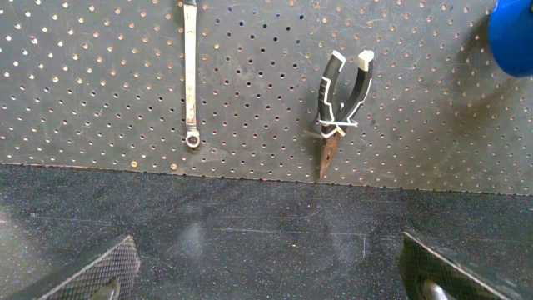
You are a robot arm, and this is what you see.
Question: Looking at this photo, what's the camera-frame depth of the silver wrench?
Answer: 0.349 m.

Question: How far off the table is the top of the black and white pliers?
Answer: 0.183 m.

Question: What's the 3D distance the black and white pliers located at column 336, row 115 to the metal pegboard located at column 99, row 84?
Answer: 0.285 m.

